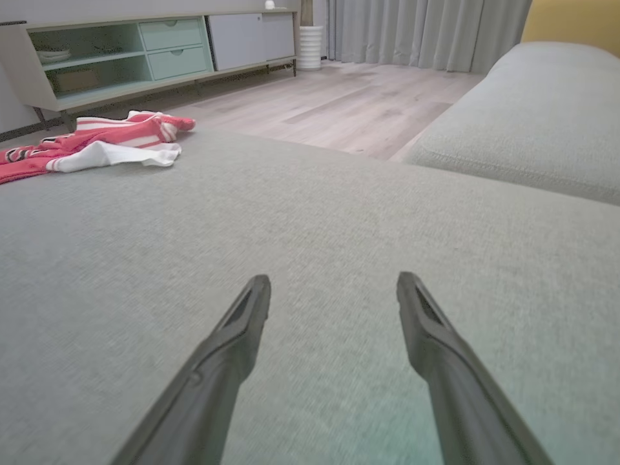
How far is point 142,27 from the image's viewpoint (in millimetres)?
1845

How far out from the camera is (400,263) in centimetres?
20.1

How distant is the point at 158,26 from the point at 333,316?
7.517ft

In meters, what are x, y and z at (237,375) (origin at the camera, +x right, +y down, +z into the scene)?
(-0.018, 0.036, 0.078)

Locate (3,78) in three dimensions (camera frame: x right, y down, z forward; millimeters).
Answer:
(-1523, -767, 1651)

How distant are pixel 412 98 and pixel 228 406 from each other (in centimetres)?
251.7

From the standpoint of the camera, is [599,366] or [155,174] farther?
[155,174]

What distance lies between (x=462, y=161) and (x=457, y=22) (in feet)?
11.004

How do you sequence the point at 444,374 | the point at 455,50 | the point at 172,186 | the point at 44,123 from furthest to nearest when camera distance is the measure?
the point at 455,50
the point at 44,123
the point at 172,186
the point at 444,374

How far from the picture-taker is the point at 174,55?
6.658 ft

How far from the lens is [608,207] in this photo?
27.5cm

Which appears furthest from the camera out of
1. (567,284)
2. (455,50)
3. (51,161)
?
(455,50)

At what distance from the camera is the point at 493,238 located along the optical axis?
220 mm

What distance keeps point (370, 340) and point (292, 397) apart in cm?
4.7

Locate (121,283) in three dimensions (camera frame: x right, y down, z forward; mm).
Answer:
(-121, 33, 208)

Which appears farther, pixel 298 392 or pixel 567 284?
pixel 567 284

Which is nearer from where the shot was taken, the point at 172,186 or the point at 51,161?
the point at 172,186

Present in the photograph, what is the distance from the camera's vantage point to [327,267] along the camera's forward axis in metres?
0.202

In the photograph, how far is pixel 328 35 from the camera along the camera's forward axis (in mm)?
3730

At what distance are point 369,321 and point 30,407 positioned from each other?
0.173 metres

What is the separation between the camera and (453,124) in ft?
1.882

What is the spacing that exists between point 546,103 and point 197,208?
70.9 cm

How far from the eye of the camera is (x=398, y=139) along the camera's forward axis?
5.137 ft
